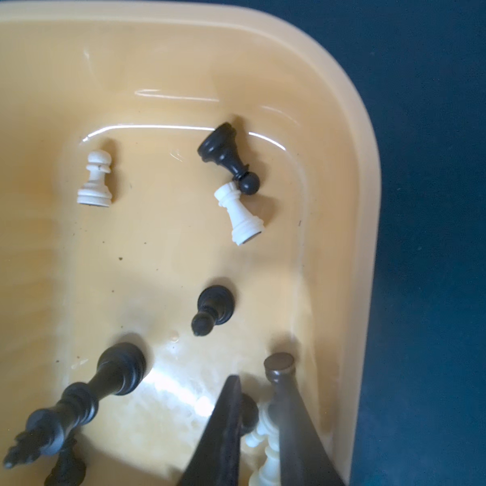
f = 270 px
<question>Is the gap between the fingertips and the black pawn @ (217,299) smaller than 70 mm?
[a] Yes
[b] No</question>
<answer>a</answer>
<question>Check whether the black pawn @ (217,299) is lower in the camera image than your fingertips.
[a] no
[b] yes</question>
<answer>a</answer>
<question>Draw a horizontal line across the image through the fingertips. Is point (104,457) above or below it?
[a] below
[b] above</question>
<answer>a</answer>
